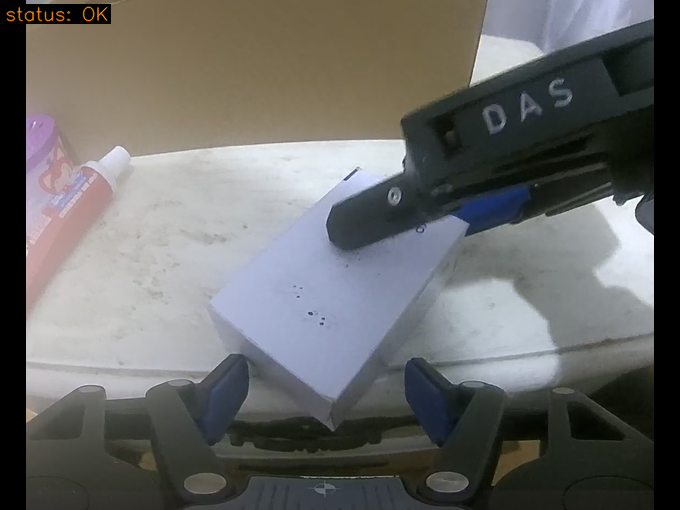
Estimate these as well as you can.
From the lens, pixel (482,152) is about 8.6 centimetres away.
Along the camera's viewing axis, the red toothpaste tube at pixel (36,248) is 17.7 centimetres out.
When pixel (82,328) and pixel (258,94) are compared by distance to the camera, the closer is pixel (82,328).
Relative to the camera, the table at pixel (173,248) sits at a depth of 20.2 centimetres.
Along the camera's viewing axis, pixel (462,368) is 16.7 centimetres out.
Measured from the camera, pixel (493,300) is 18.8 centimetres away.
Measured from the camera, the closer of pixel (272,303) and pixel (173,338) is pixel (272,303).
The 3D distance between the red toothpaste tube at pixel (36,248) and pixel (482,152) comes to 21.6 centimetres.
